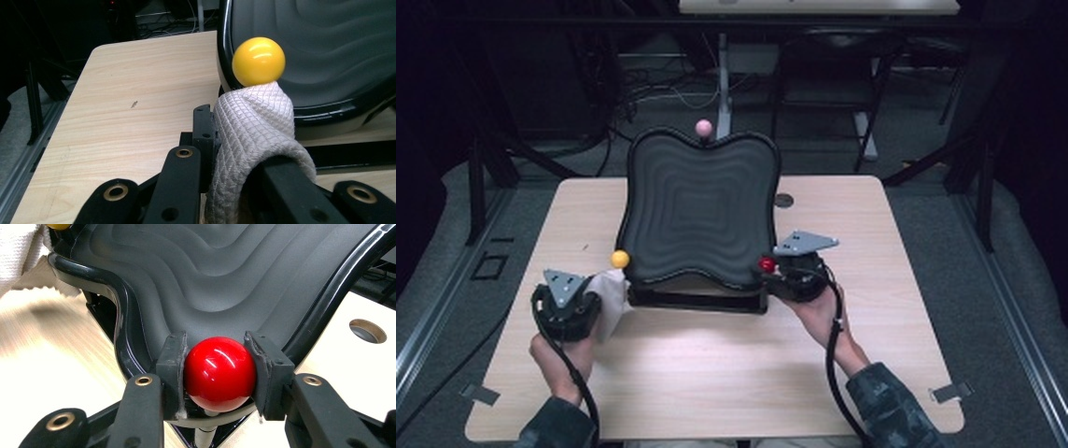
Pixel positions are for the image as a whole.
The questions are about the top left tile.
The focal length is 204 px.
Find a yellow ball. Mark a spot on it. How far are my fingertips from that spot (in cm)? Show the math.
Where the fingertips would meet: at (214, 125), depth ≈ 11.4 cm
Yellow ball: at (258, 60), depth ≈ 11.9 cm
Ahead = object depth - fingertip depth = 11.9 - 11.4 = 0.5 cm
Right of the fingertips ≈ 2.6 cm
Down from the fingertips ≈ -3.7 cm
Distance = sqrt(ahead^2 + right^2 + down^2) = sqrt(0.5^2 + 2.6^2 + (-3.7)^2) = 4.5 cm
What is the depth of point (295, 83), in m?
0.153
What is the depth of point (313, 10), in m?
0.174
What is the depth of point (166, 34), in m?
1.875
